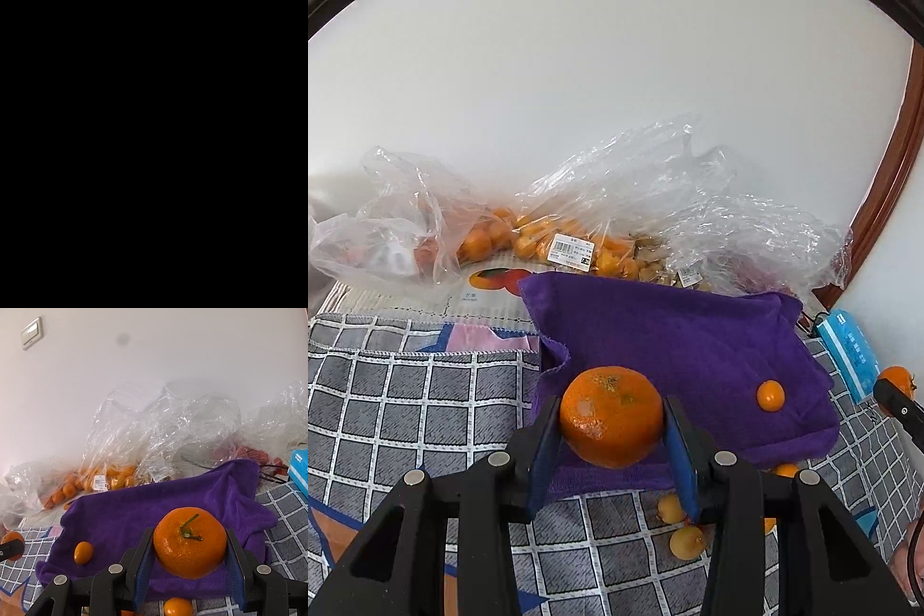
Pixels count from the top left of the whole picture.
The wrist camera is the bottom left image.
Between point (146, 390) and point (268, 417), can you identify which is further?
point (146, 390)

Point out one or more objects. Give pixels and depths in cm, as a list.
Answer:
- stemmed glossy mandarin [190, 542]: 8.6 cm

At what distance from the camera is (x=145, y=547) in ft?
0.29

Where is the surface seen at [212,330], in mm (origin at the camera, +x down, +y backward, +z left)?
(-324, -363, -119)

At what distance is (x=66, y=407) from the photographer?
1.615 feet

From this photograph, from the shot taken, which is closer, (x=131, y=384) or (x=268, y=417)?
(x=268, y=417)

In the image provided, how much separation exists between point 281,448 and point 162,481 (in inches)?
11.31

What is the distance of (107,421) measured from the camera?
42.4 centimetres

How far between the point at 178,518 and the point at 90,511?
1.076 ft

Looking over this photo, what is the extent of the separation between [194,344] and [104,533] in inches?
17.98

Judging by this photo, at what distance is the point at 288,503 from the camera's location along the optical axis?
0.25 metres

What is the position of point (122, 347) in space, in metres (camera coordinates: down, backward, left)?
(-0.288, -0.407, 0.091)

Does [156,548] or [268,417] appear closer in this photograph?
[156,548]

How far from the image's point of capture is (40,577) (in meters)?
0.23

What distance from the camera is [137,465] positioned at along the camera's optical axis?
1.517 feet

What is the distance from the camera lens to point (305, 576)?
14.0cm

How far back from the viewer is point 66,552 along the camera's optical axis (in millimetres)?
291

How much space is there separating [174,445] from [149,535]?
28.2 cm
